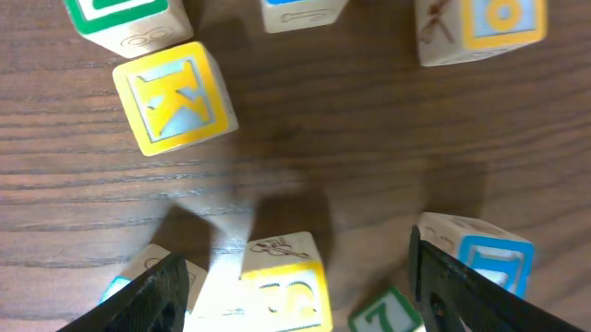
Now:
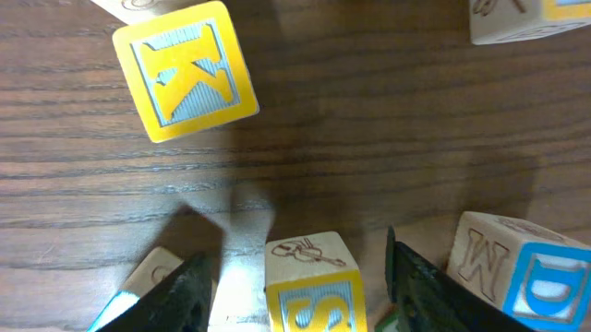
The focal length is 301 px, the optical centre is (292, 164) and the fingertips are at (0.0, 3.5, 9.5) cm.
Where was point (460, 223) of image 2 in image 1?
[419, 222]
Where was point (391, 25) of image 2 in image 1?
[350, 52]
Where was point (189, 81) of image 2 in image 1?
[174, 105]
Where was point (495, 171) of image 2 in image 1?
[449, 175]
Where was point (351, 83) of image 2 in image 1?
[316, 102]
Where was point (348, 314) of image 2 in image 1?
[313, 301]
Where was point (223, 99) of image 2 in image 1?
[202, 119]
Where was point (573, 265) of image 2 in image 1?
[509, 255]
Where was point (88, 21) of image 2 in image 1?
[93, 56]
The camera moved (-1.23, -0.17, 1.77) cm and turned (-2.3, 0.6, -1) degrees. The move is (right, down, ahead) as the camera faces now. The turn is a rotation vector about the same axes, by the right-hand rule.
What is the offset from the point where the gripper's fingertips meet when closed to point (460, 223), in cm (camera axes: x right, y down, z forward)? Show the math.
In image 1: (419, 222)
Lens distortion: small
Corrected for the turn = (419, 222) rotated by (2.3, -0.6, 1) degrees = (414, 211)
Shift in x = 414 - 460 = -46 px
Pixels from centre = 414 - 292 = 122 px
Depth = (focal length × move right - pixels from centre × move ahead) / shift = (301 × (-1.23) - 122 × 1.77) / (-46) = (-370.23 - 215.94) / (-46) = -586.17 / (-46) = 12.7 cm
Right of the camera = (x - centre x) × depth / focal length = (460 - 292) × 12.7 / 301 = 7.1 cm
Down from the camera = (y - centre y) × depth / focal length = (223 - 164) × 12.7 / 301 = 2.5 cm
From the fingertips = (right, down, depth) - fingertips = (7.1, 2.5, 12.7) - (0.0, 3.5, 9.5) = (7.1, -1.0, 3.2) cm
Would the fingertips close on that exact spot? no
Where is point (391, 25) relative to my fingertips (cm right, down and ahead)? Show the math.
In image 1: (350, 52)
Lens distortion: small
Corrected for the turn = (350, 52) rotated by (2.3, -0.6, 1) degrees = (350, 39)
Shift in x = 350 - 391 = -41 px
Pixels from centre = 350 - 292 = 58 px
Depth = (focal length × move right - pixels from centre × move ahead) / shift = (301 × (-1.23) - 58 × 1.77) / (-41) = (-370.23 - 102.66) / (-41) = -472.89 / (-41) = 11.5 cm
Right of the camera = (x - centre x) × depth / focal length = (391 - 292) × 11.5 / 301 = 3.8 cm
Down from the camera = (y - centre y) × depth / focal length = (25 - 164) × 11.5 / 301 = -5.3 cm
From the fingertips = (right, down, depth) - fingertips = (3.8, -5.3, 11.5) - (0.0, 3.5, 9.5) = (3.8, -8.8, 2.0) cm
Would the fingertips close on that exact spot? no
